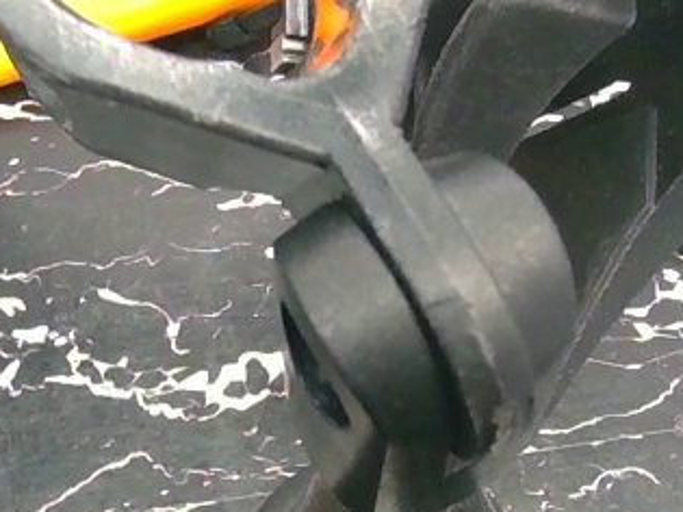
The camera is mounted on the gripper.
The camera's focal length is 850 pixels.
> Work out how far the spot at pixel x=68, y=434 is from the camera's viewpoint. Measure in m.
~0.359 m
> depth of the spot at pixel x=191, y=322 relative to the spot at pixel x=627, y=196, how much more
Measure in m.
~0.218 m
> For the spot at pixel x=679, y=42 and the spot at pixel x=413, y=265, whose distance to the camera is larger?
the spot at pixel x=679, y=42
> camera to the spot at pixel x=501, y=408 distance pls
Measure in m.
~0.072 m
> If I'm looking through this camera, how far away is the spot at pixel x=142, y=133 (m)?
~0.076 m
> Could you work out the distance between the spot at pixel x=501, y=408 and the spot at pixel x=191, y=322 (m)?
~0.324 m
